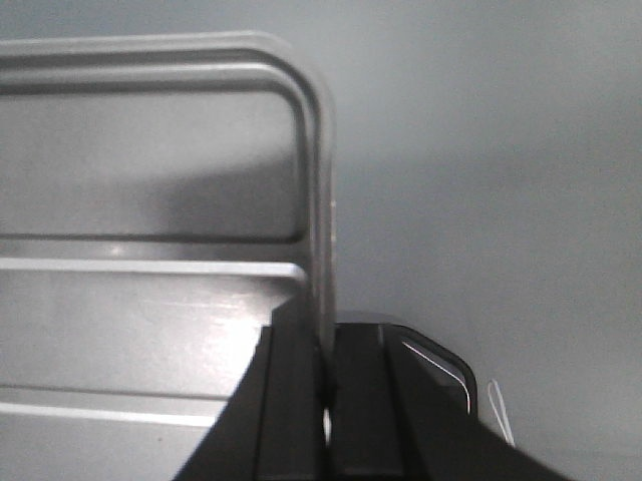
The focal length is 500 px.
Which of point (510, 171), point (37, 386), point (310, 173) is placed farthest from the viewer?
point (510, 171)

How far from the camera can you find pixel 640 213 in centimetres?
66.8

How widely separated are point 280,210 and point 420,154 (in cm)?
91.4

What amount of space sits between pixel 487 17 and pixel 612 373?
0.77 metres

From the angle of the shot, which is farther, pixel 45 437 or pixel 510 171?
pixel 510 171

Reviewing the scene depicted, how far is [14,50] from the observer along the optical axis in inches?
4.84

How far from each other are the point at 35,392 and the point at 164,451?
4.7cm

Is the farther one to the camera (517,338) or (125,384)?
(517,338)

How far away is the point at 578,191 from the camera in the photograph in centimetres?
95.4

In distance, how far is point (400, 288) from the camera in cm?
109.2

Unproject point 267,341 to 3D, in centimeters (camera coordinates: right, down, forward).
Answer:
(-1.1, 2.5, 10.5)

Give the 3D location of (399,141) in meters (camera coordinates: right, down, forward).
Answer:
(0.161, -0.169, 1.012)

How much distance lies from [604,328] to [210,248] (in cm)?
112.0

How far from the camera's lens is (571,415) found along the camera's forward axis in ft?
3.43

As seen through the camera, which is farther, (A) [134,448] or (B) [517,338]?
(B) [517,338]

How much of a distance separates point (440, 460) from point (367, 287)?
3.430 ft

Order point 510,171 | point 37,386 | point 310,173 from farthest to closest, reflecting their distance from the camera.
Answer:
point 510,171
point 37,386
point 310,173

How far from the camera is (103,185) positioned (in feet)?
0.47

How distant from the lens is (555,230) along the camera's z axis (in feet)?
3.05

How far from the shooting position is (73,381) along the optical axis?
0.16 meters

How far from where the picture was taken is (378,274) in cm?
109.2

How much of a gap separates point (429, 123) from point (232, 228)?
89.1 cm

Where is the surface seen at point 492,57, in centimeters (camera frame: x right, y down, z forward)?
(32.9, -32.1, 95.9)
